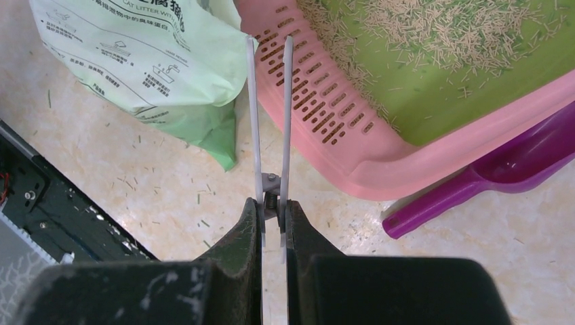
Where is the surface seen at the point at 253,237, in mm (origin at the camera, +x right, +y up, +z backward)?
(-11, -23, -93)

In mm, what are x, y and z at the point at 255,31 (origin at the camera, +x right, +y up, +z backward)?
(-29, 119, -262)

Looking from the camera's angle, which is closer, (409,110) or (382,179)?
(382,179)

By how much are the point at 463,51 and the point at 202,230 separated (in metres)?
0.39

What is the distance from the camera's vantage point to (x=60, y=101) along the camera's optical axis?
43.2cm

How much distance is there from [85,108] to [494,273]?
1.905ft

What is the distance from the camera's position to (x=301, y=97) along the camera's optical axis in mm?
263

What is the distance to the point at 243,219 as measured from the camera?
11.1cm

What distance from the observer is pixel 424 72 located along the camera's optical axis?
0.32 metres

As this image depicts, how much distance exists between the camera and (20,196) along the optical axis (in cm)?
45.2

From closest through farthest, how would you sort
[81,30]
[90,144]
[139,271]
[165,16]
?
1. [139,271]
2. [165,16]
3. [81,30]
4. [90,144]

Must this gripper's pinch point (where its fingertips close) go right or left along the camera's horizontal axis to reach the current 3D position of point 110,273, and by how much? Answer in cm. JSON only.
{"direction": "left", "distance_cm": 1.6}

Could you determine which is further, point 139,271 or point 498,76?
point 498,76

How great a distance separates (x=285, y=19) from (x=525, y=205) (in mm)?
324

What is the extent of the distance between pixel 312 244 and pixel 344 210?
0.933 ft

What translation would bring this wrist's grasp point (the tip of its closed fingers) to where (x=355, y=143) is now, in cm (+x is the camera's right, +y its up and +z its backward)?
(6.4, 3.9, -11.0)

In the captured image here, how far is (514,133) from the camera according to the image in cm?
22.1

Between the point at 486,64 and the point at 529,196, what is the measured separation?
0.15 meters

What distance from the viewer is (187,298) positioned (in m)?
0.03

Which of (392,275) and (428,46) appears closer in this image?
(392,275)

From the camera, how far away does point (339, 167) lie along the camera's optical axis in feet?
0.86

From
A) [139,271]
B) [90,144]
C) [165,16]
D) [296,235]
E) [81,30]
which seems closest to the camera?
[139,271]

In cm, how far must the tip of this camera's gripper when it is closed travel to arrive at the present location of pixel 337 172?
12.7

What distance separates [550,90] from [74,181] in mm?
563

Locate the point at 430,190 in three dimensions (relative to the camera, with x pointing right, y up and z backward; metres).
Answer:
(0.157, -0.029, -0.321)

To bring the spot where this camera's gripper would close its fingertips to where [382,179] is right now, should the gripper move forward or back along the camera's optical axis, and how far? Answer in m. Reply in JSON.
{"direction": "forward", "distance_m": 0.103}

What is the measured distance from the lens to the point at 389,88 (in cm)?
33.3
